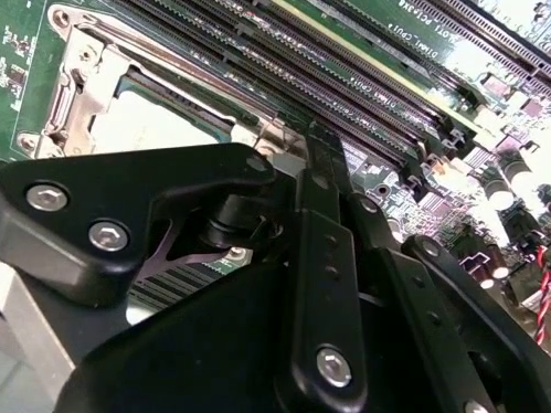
Operator: When you look at this photo, can you tell me which of the two, the spot at (231, 376) or the spot at (534, 241), is positioned farther away from the camera that took it?
Robot: The spot at (534, 241)
Operator: When you look at this photo, can you tell me which of the two, the spot at (41, 18) or the spot at (353, 205), is positioned farther away from the camera that took it?
Robot: The spot at (41, 18)
Operator: What's the z-distance of the spot at (316, 106) from the camera? I need it in inches.
Robot: 5.7 in
